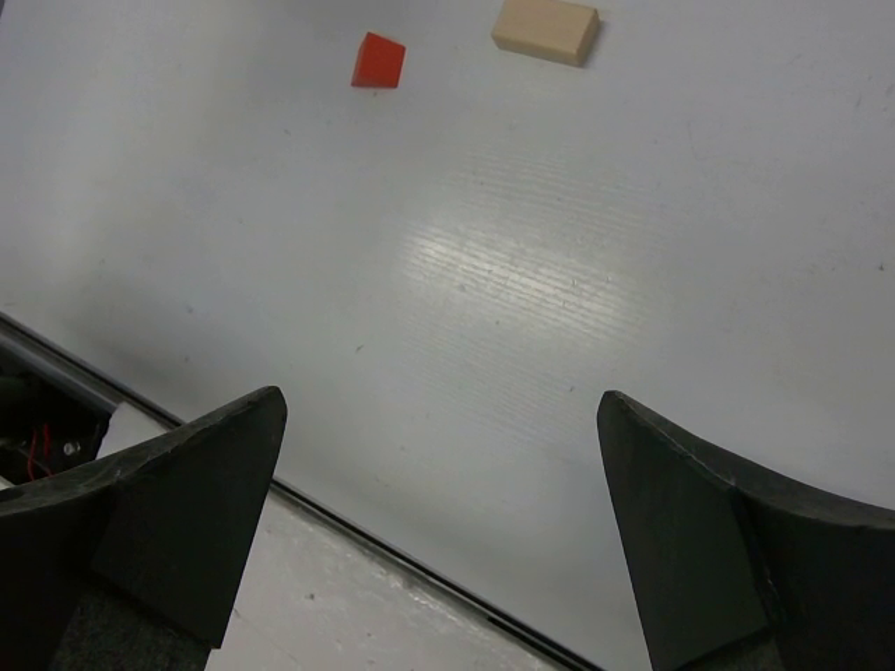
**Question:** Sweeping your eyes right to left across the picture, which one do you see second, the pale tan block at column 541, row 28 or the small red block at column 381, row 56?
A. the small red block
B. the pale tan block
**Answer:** A

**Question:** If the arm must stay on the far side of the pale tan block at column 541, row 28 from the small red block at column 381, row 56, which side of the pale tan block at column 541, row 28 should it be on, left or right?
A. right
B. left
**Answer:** A

